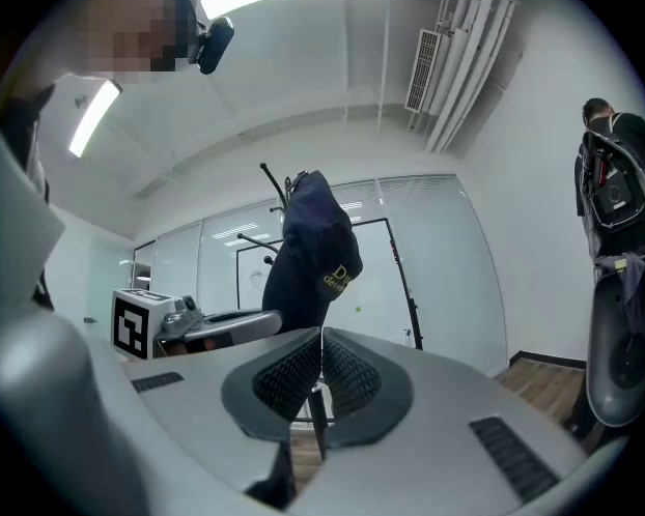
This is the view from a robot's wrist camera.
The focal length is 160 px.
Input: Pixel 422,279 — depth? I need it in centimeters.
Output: ~124.6 centimeters
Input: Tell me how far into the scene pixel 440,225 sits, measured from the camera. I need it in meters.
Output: ~1.333 meters
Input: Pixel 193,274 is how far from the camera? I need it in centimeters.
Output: ~157.2 centimeters
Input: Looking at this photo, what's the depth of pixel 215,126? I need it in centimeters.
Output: ~152.7 centimeters
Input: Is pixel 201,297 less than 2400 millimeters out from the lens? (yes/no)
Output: yes
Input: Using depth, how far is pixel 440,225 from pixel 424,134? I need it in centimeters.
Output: ~144.0 centimeters
